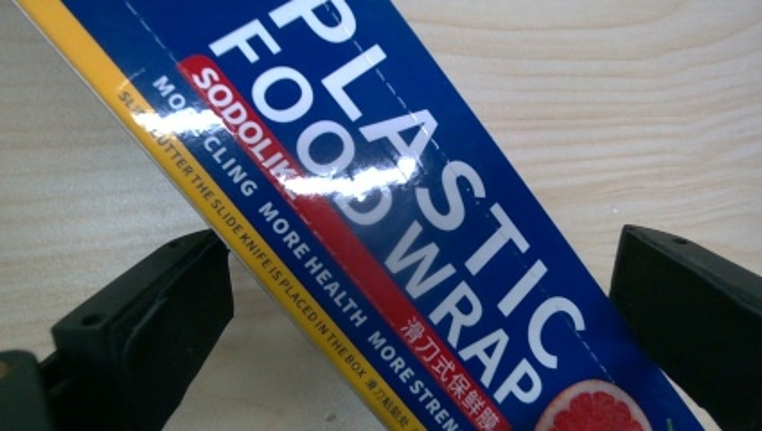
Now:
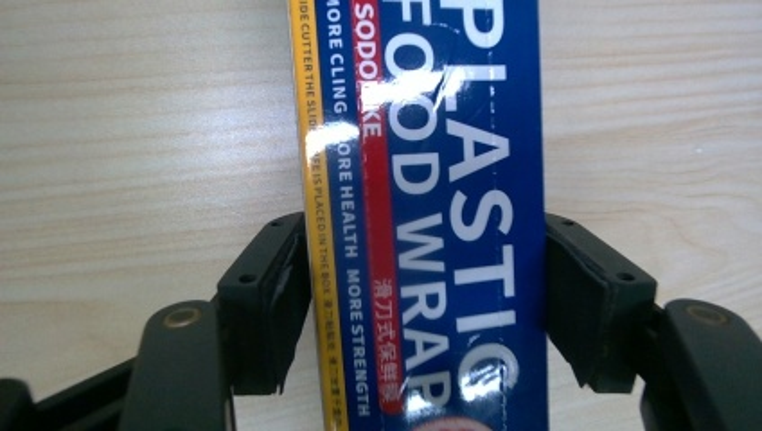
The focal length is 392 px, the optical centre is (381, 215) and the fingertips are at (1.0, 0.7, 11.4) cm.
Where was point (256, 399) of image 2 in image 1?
out of view
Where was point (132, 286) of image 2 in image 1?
out of view
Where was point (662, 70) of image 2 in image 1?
[572, 134]
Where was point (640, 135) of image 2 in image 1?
[560, 196]
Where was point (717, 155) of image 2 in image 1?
[632, 215]
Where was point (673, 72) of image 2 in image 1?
[582, 136]
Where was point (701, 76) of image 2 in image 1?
[608, 140]
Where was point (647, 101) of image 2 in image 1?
[563, 163]
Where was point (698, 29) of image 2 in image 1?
[599, 98]
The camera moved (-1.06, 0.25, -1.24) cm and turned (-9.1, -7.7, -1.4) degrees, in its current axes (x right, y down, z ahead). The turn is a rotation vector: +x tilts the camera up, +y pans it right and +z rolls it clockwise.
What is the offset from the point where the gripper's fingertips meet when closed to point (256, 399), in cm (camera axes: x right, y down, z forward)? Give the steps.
Same point in image 1: out of view, so can't triangulate
Depth by eye ≈ 13.2 cm
Right of the camera = (x - centre x) × depth / focal length = (256 - 381) × 13.2 / 392 = -4.2 cm
Down from the camera = (y - centre y) × depth / focal length = (399 - 215) × 13.2 / 392 = 6.2 cm
From the fingertips = (right, down, depth) - fingertips = (-4.2, 6.2, 13.2) - (1.0, 0.7, 11.4) = (-5.2, 5.5, 1.8) cm
Between the fingers? no
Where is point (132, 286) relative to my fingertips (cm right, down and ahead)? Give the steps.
Same point in image 1: out of view, so can't triangulate
Depth by eye ≈ 12.2 cm
Right of the camera = (x - centre x) × depth / focal length = (132 - 381) × 12.2 / 392 = -7.7 cm
Down from the camera = (y - centre y) × depth / focal length = (286 - 215) × 12.2 / 392 = 2.2 cm
From the fingertips = (right, down, depth) - fingertips = (-7.7, 2.2, 12.2) - (1.0, 0.7, 11.4) = (-8.7, 1.5, 0.8) cm
Between the fingers? no
